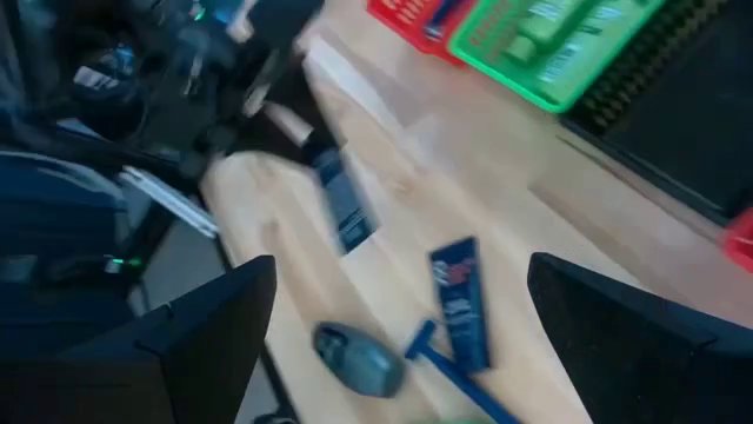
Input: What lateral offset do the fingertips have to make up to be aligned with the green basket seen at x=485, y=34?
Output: 3.1 inches right
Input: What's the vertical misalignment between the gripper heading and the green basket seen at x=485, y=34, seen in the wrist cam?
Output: 3.2 inches up
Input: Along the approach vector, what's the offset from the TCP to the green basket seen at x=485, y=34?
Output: 9.8 inches
